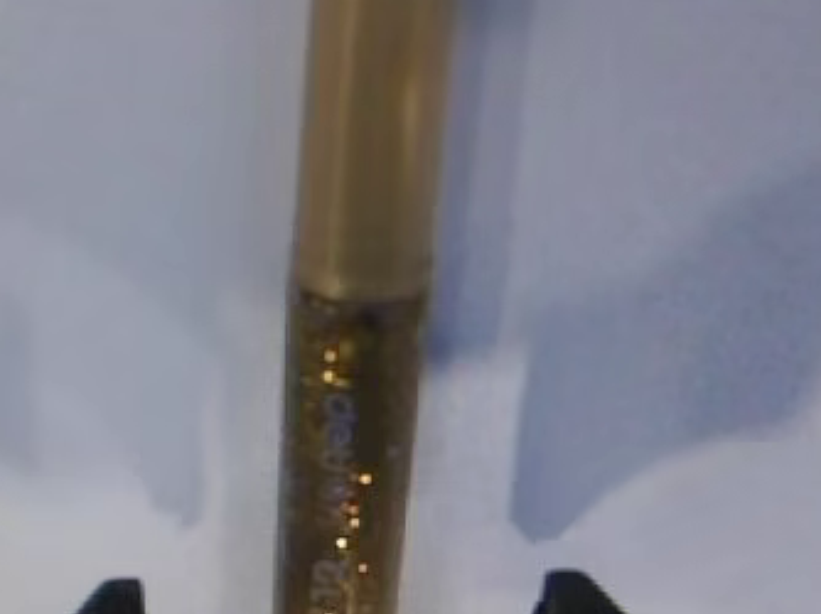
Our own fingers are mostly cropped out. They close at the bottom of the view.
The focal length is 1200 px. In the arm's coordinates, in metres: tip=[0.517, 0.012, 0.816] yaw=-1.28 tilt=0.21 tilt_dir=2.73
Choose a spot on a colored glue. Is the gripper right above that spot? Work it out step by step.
Colored glue: pixel (345, 431)
Going straight down, the gripper lands at: (343, 559)
Gap right in the picture ≈ 0.000 m
Gap up in the picture ≈ 0.016 m
Picture right, in the arm's axes = (cos(yaw), sin(yaw)) = (cos(-1.28), sin(-1.28)) = (0.287, -0.958)
Picture up, in the arm's axes = (-sin(yaw), cos(yaw)) = (0.958, 0.287)
Move = gap right · picture right + gap up · picture up = 0.000 · (0.287, -0.958) + 0.016 · (0.958, 0.287) = (0.015, 0.005) m
New position = tip + move = (0.517, 0.012) + (0.015, 0.005) = (0.532, 0.017) m
Length of the move = √(0.015² + 0.005²) = 0.016 m
Lined up (within 0.02 m)? 0.016 < 0.02, so yes
